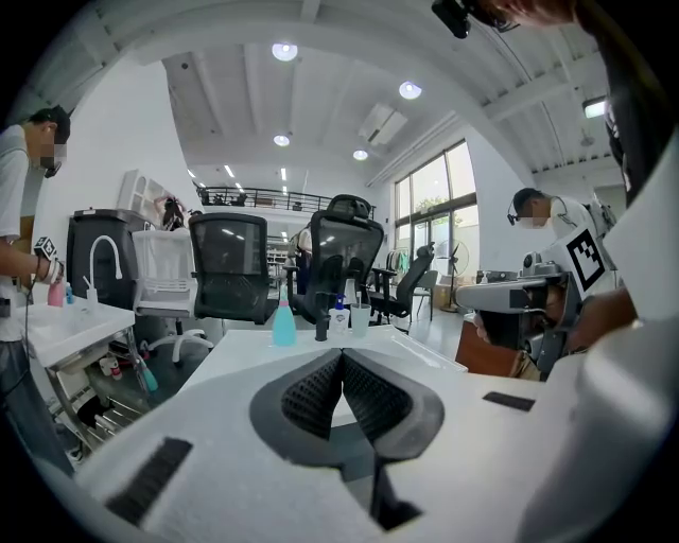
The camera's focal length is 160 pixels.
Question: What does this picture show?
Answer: It shows a fisheye view past a dark gripper toward a white table with several bottles on it, in a bright room with office chairs and people at work.

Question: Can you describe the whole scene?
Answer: A black, textured two-fingered gripper points at a white surface where a few bottles stand, with mesh office chairs behind it. People in caps are working on the left and right, one of them beside a white sink with a curved faucet. The high white room has ceiling lights, an upper level with a railing, and tall windows.

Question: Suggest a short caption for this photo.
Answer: A gripper's view of bottles on a white table in a busy, bright workspace.

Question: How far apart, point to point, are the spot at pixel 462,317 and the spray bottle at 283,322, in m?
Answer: Roughly 3.22 metres.

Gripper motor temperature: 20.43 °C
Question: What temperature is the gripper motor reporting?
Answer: The gripper motor is reporting 20.43 °C.

